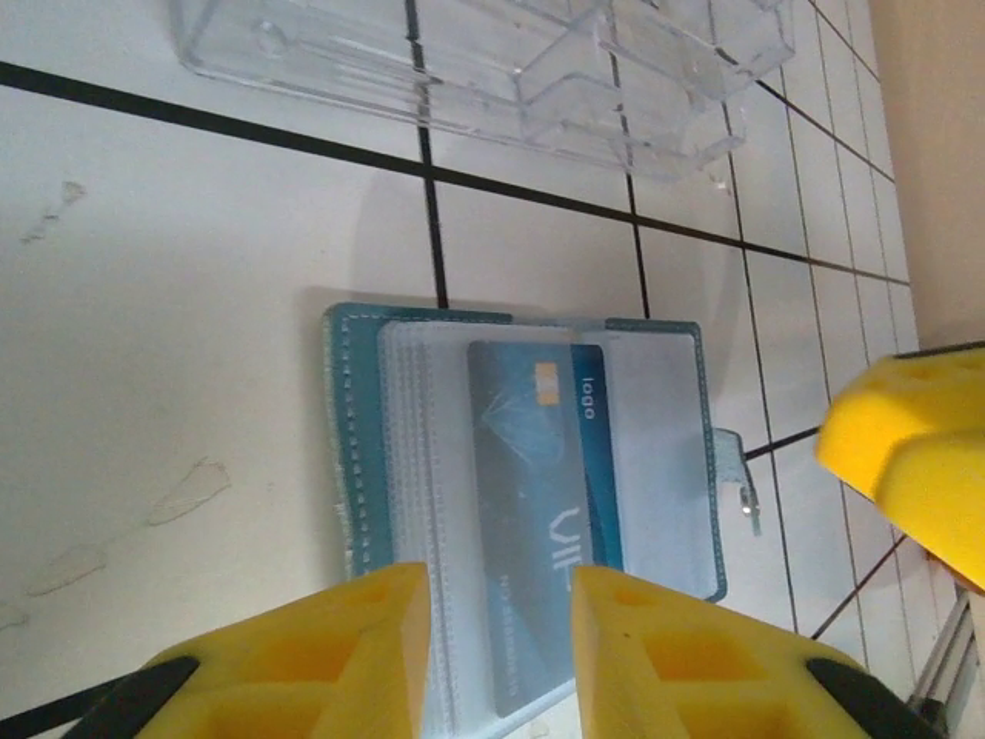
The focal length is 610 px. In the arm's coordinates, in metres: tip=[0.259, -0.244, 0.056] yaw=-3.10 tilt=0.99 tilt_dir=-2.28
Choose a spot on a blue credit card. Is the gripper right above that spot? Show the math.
Blue credit card: at (542, 508)
Going straight down, the gripper lands at: (334, 569)
Offset right in the picture ~ 0.054 m
Offset up in the picture ~ 0.012 m
Picture right, in the arm's axes = (cos(yaw), sin(yaw)) = (cos(-3.10), sin(-3.10)) = (-0.999, -0.042)
Picture up, in the arm's axes = (-sin(yaw), cos(yaw)) = (0.042, -0.999)
Move = offset right * picture right + offset up * picture up = 0.054 * (-0.999, -0.042) + 0.012 * (0.042, -0.999) = (-0.053, -0.014) m
Goal = tip + move = (0.259, -0.244) + (-0.053, -0.014) = (0.206, -0.258) m
Length of the move = sqrt((-0.053)**2 + (-0.014)**2) = 0.055 m
Lined up (within 0.02 m)? 0.055 >= 0.02, so no
